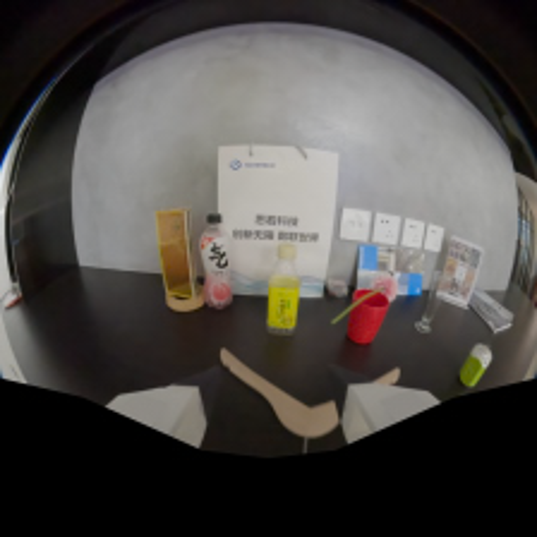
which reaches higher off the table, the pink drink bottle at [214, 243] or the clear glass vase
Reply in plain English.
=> Of the pink drink bottle at [214, 243] and the clear glass vase, the pink drink bottle is taller.
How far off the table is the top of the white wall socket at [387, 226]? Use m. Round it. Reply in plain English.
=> Measured up from the table, the highest point of the white wall socket at [387, 226] is at 0.22m.
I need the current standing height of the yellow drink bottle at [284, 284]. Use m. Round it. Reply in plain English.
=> The yellow drink bottle at [284, 284] rises 0.16m from the table.
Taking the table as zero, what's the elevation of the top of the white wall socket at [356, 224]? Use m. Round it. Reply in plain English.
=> Measured up from the table, the highest point of the white wall socket at [356, 224] is at 0.22m.
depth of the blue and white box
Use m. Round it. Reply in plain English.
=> The z-distance from the camera to the blue and white box is 0.54m.
